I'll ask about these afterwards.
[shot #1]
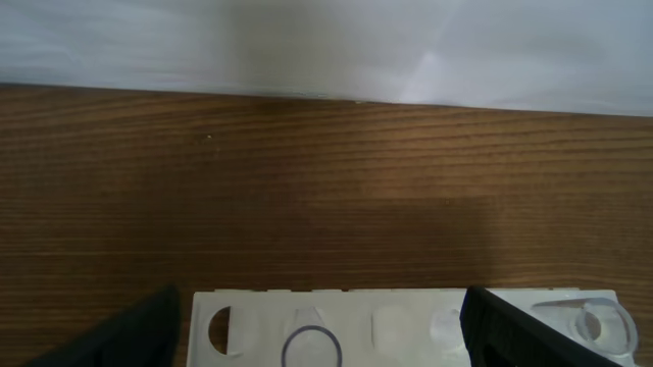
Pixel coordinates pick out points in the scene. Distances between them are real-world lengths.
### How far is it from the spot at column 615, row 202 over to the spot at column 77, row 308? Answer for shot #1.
0.393 meters

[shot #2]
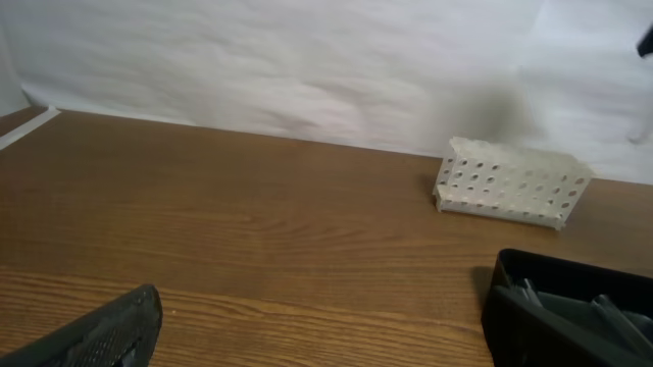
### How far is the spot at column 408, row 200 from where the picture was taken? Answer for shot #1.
0.242 meters

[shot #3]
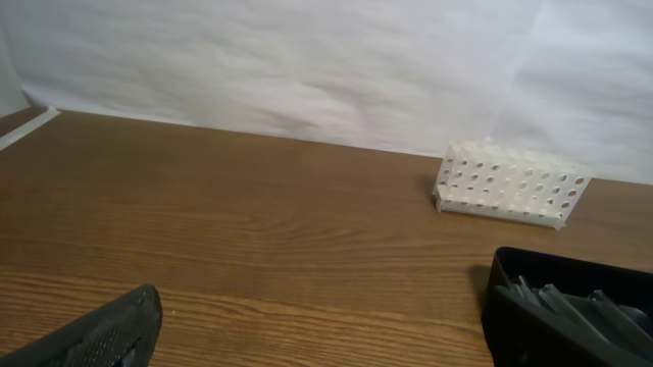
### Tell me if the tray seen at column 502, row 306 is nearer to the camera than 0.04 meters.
no

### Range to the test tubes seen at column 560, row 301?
0.331 meters

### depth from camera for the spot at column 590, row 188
0.605 meters

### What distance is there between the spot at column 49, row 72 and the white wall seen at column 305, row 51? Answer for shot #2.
0.488 meters

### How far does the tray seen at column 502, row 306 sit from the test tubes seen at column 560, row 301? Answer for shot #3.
0.327 meters

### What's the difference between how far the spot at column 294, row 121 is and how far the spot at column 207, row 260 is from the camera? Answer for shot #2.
0.285 meters

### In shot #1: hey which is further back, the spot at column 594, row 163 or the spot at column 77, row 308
the spot at column 594, row 163

